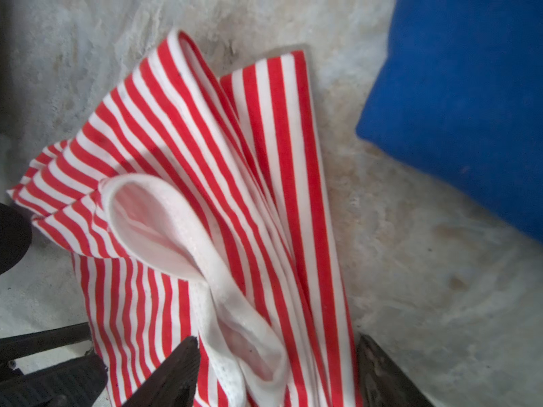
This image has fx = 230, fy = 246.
[request] To line the gripper up with the blue cloth at [488, 103] along the image's horizontal axis, should it move left or right?
[reply] Right.
[request] For the gripper to line itself up with the red-and-white striped shirt at [223, 137], does it need to move left or right?
[reply] Left.
[request] Using the red-and-white striped shirt at [223, 137] as the baseline, is the blue cloth at [488, 103] farther from the camera or closer to it?
[reply] Closer.
